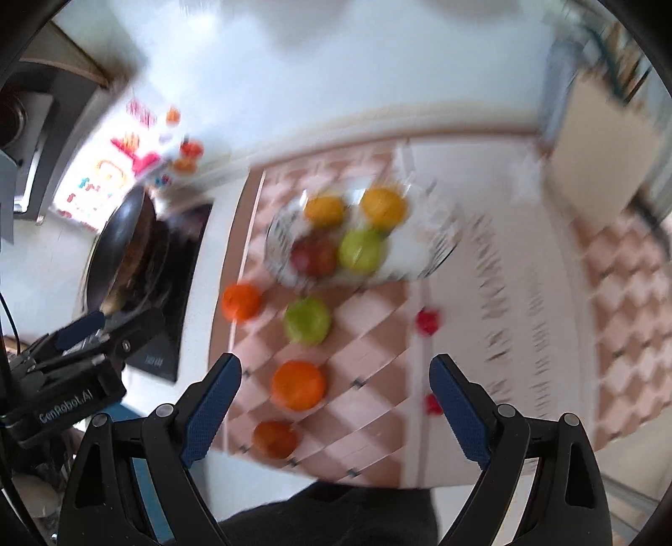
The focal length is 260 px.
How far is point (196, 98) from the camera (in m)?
0.332
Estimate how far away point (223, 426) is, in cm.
34.0
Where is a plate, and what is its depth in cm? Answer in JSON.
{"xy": [418, 245], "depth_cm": 32.7}
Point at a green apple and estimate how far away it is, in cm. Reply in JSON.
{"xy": [306, 317], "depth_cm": 30.3}
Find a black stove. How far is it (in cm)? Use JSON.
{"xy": [162, 287], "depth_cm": 46.6}
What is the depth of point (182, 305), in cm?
44.7
